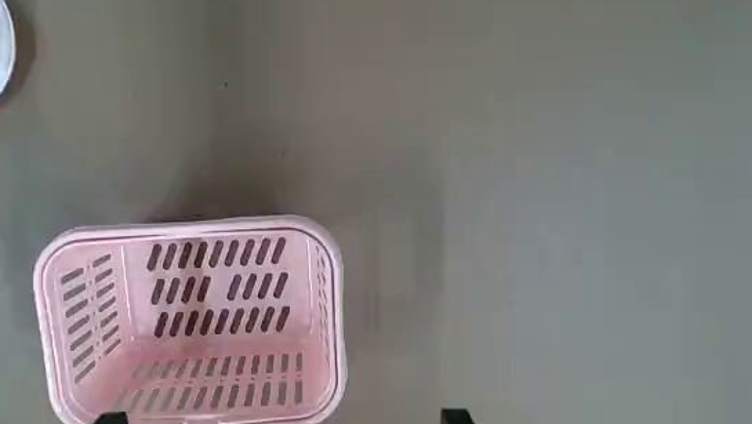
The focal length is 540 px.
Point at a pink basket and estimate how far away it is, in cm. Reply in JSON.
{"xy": [196, 328], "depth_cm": 63.6}
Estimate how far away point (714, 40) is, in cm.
58.7
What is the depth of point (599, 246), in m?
0.624
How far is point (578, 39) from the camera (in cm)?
58.7
